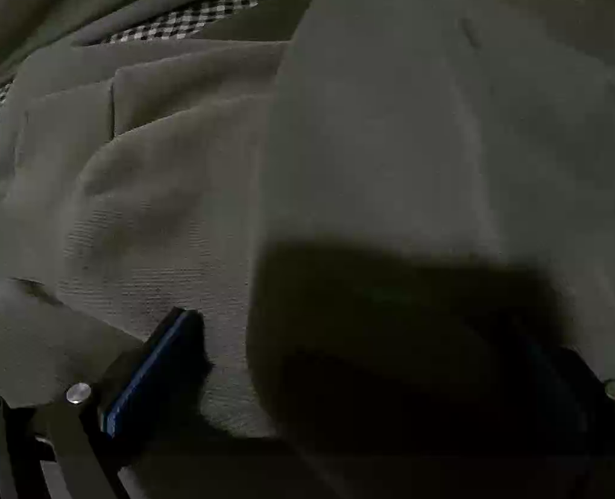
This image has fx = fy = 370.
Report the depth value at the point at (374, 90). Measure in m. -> It's about 0.125 m away.
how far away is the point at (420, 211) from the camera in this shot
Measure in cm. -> 11.1 cm.
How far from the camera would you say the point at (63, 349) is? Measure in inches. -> 4.4 in or so.
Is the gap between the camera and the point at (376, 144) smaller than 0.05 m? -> No
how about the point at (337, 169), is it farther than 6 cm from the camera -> Yes
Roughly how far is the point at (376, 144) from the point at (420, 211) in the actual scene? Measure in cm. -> It's about 2.7 cm.
